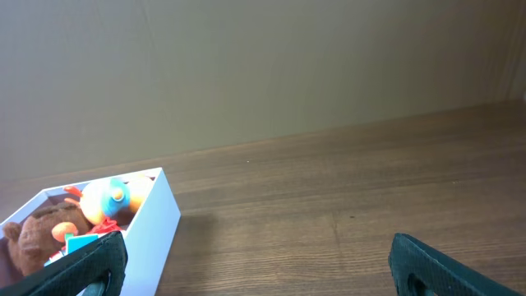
sideways move needed to align with the brown teddy, in mm? left by 248
Going by the picture from the wrist, should the gripper shift up or shift down to point at the brown teddy? down
How far ahead of the fingertips is the brown teddy, measured along the gripper's pointing direction, in mm? 144
